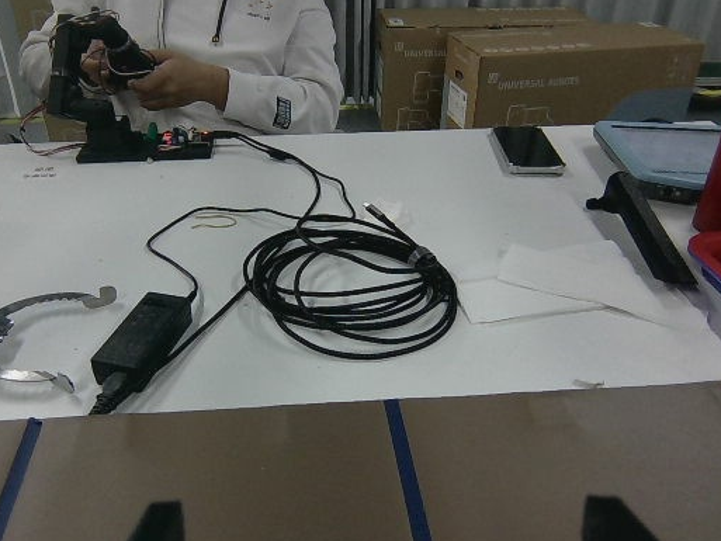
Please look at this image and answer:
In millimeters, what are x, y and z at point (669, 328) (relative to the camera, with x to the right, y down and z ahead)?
(298, 56, 643)

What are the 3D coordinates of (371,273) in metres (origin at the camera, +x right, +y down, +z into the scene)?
(0.012, 0.003, 0.713)

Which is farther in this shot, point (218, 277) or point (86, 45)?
point (86, 45)

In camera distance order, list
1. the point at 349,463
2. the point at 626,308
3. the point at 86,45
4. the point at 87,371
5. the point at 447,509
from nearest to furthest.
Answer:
1. the point at 447,509
2. the point at 349,463
3. the point at 87,371
4. the point at 626,308
5. the point at 86,45

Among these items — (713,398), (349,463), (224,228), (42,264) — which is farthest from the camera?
(224,228)

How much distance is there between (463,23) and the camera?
279.7 centimetres

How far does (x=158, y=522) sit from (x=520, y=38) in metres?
2.702

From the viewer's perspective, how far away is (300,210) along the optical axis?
2.757 ft

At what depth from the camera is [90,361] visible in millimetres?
546

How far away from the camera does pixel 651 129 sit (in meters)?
0.992

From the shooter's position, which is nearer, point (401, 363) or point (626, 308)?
point (401, 363)

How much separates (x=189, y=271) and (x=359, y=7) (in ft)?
8.569

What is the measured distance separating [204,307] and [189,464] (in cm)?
28.0

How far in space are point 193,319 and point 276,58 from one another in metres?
0.782

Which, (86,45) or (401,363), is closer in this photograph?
(401,363)

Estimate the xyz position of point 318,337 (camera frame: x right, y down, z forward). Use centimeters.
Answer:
(-4.0, 6.4, 62.2)

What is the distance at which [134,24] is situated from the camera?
47.81 inches

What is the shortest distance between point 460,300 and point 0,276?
49.7cm

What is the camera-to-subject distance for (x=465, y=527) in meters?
0.367

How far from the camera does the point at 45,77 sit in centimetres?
123.9

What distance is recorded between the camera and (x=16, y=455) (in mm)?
399

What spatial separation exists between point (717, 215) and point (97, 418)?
705mm

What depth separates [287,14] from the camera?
128.2 centimetres
